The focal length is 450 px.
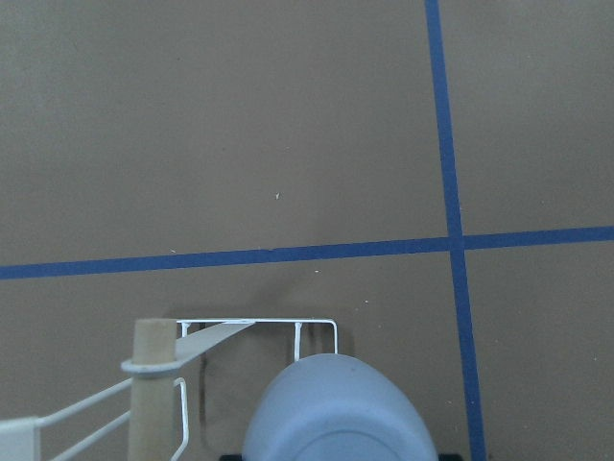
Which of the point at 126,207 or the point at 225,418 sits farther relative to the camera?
the point at 126,207

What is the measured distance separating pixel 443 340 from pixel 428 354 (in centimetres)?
1.5

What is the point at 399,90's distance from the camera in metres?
0.332

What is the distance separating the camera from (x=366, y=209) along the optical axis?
1.062 feet

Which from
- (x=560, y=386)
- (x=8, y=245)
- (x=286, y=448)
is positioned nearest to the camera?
(x=286, y=448)

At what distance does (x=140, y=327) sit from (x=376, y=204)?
8.29 inches

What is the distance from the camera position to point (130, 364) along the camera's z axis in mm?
148

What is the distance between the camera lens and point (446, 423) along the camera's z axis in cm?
30.3

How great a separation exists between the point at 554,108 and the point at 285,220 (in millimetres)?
213

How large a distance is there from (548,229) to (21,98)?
0.411m

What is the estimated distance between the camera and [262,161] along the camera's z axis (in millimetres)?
333

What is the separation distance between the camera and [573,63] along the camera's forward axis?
327 millimetres

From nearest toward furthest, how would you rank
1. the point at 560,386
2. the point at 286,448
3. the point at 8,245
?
the point at 286,448, the point at 560,386, the point at 8,245

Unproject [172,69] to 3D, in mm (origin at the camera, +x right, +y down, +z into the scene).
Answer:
(-104, -126, 345)

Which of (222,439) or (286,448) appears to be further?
(222,439)

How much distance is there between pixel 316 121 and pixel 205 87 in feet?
0.293

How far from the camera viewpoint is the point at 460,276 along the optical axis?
0.314 m

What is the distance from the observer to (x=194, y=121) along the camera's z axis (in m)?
0.339

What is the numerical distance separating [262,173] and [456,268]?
0.156 m

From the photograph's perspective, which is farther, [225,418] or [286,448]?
[225,418]

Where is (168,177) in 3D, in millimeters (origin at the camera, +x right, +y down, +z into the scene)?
(-104, -42, 336)

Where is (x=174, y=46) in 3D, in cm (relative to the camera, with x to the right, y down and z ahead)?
(-10.4, -14.5, 34.7)

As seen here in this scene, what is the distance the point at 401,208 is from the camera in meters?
0.322
